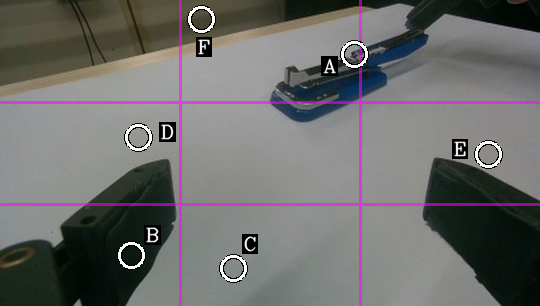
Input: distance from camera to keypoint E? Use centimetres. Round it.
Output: roughly 23 cm
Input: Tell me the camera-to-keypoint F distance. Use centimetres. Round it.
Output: roughly 146 cm
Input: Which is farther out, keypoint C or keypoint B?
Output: keypoint C
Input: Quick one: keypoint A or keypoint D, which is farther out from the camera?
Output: keypoint A
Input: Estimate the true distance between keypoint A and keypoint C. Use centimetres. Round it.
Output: roughly 25 cm
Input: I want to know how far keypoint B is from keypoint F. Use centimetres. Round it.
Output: roughly 161 cm
